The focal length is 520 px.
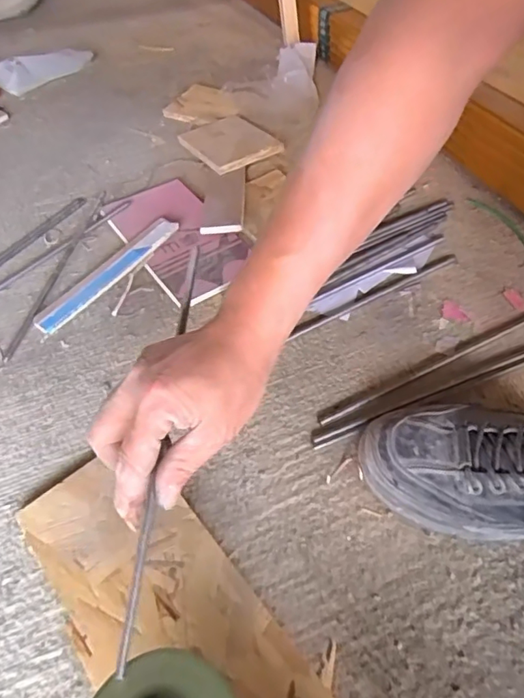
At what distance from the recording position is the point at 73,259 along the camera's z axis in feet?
2.113

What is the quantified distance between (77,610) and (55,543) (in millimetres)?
52

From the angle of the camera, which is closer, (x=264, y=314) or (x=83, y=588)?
(x=264, y=314)

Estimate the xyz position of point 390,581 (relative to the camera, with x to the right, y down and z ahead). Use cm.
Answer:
(9.6, 16.8, 41.6)

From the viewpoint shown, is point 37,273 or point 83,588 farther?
point 37,273

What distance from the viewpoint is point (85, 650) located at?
0.385 meters

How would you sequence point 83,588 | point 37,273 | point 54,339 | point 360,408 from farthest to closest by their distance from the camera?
point 37,273 > point 54,339 > point 360,408 > point 83,588

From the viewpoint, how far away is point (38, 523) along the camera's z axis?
0.436m

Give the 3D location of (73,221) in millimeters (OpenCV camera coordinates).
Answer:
(-255, -178, 694)

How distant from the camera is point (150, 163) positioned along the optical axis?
77.8 cm

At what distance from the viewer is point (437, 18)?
257 mm

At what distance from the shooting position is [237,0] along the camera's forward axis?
4.126 feet

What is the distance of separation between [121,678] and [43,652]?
13.1 cm

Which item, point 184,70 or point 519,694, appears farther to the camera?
point 184,70

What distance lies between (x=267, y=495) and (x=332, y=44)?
0.832 meters

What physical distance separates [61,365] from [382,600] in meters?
0.362

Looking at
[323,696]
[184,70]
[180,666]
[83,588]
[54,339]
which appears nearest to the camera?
[180,666]

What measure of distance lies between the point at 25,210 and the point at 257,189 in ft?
1.061

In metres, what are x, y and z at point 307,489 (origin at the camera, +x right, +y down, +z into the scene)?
(0.039, 0.113, 0.460)

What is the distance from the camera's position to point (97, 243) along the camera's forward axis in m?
0.661

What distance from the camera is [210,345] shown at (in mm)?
319

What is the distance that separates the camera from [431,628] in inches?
15.60

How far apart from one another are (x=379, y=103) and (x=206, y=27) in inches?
41.72
